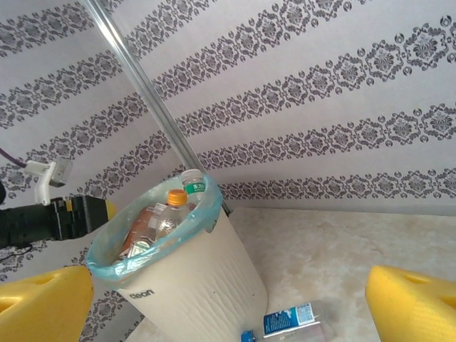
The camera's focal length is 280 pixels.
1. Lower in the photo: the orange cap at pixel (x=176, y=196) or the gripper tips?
The gripper tips
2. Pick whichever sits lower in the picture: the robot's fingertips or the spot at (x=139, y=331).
The spot at (x=139, y=331)
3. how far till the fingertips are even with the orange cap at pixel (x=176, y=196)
12.1 inches
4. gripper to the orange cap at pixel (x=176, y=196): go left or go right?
Left
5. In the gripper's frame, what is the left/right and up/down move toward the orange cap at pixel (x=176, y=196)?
3.1 inches left, then 5.8 inches down
